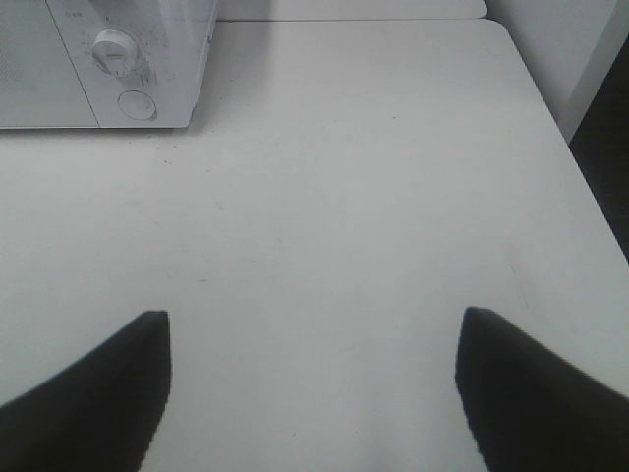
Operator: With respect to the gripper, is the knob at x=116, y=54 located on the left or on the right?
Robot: left
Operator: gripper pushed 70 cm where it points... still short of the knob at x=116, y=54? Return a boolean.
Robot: false
